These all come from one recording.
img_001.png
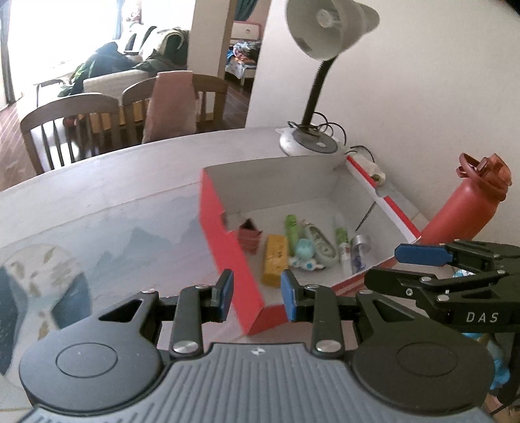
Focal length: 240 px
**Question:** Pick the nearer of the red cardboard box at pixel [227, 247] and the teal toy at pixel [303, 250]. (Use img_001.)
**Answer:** red cardboard box

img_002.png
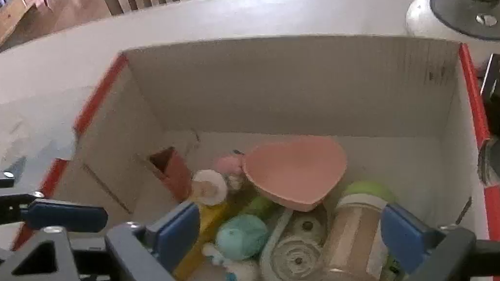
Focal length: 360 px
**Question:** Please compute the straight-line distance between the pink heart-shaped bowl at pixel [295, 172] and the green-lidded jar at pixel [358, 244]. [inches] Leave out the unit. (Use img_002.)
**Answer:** 2.8

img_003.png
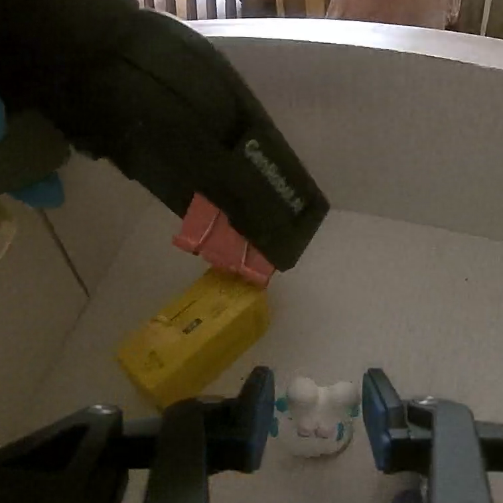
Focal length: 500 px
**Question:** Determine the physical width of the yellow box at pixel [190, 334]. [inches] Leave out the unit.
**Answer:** 1.6

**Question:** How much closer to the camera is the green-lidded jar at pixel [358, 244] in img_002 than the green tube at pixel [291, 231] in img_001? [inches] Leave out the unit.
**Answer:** 7.1

